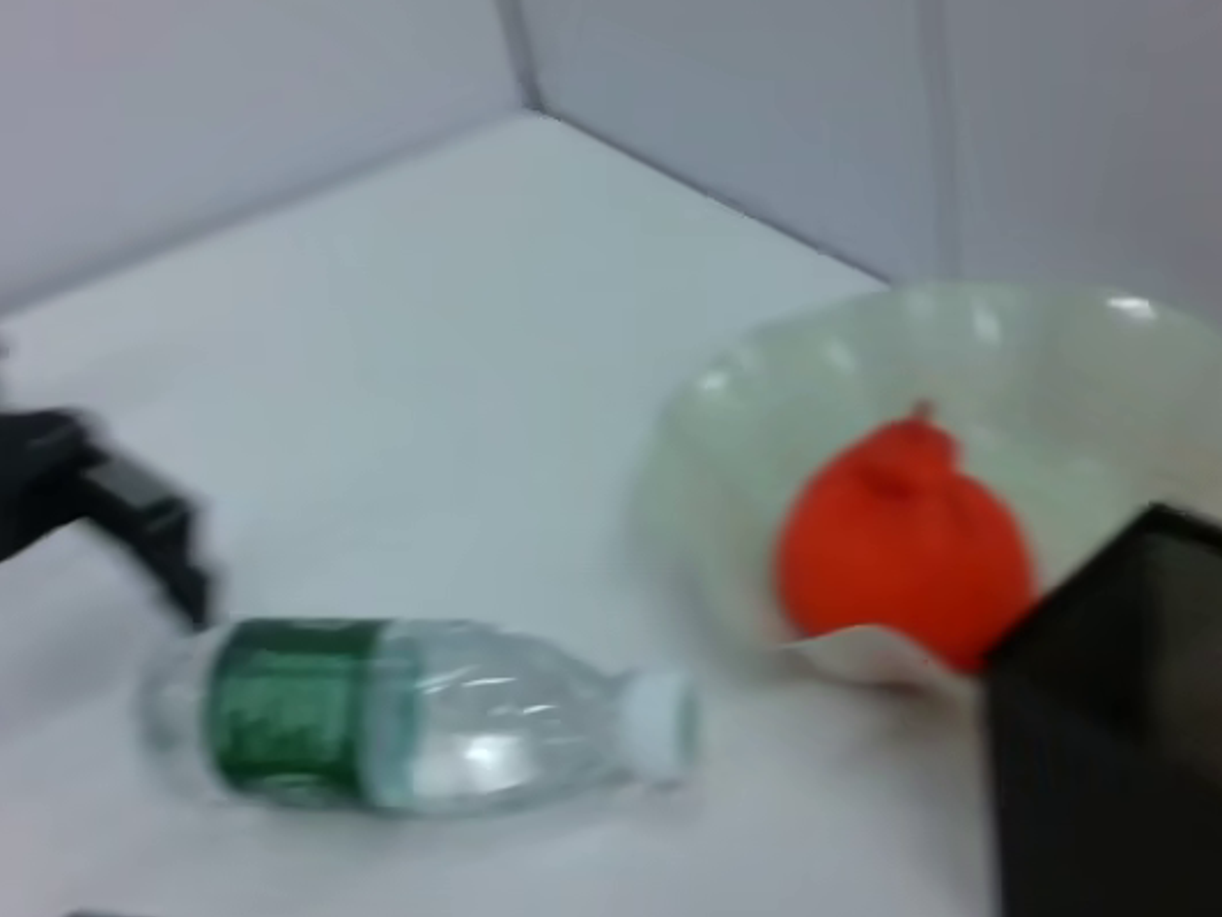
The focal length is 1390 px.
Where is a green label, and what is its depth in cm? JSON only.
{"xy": [288, 688], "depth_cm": 42.7}
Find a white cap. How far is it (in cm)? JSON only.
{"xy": [660, 704], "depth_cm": 40.8}
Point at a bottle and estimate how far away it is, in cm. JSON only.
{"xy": [430, 718], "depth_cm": 42.0}
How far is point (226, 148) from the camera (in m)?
0.852
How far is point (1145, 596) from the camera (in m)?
0.346
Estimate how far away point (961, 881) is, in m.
0.391
